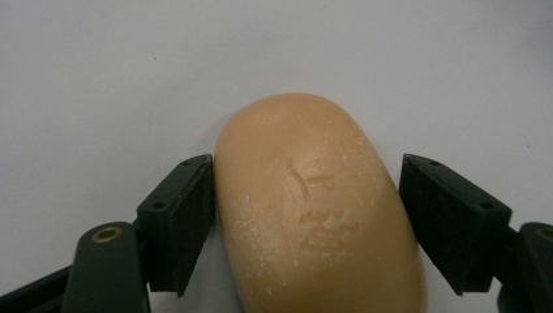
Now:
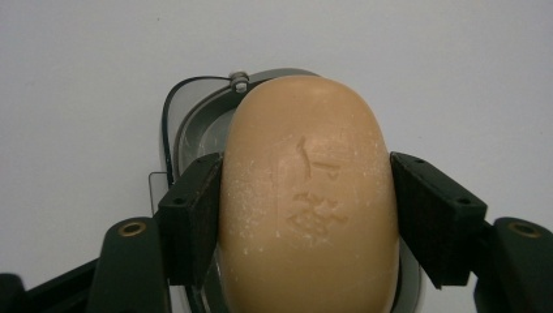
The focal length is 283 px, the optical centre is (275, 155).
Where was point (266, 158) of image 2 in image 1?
moved
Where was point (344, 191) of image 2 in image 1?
moved
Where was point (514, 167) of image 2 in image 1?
[93, 134]
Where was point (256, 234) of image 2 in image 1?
moved
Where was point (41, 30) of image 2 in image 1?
out of view
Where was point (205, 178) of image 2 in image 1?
on the gripper
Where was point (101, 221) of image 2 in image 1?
out of view
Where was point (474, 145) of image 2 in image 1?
[34, 120]
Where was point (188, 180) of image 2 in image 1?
on the gripper
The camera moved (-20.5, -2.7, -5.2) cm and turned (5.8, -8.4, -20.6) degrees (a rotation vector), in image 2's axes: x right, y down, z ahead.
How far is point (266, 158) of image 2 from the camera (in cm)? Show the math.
In image 1: it moved, so can't triangulate
Depth by eye ≈ 8.0 cm
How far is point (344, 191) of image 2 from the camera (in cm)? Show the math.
In image 1: it moved, so can't triangulate
Depth by eye ≈ 7.6 cm
